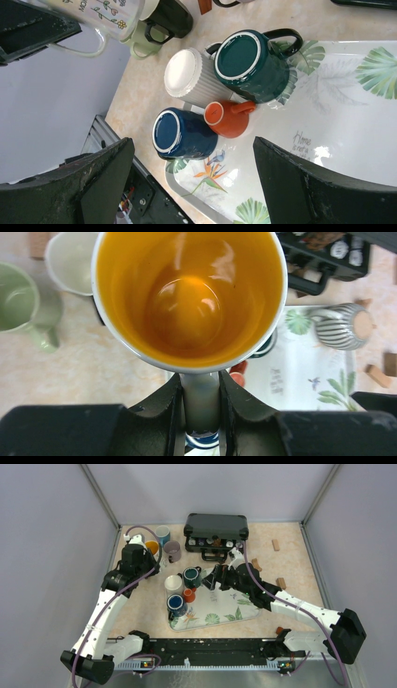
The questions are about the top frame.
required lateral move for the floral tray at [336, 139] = Right
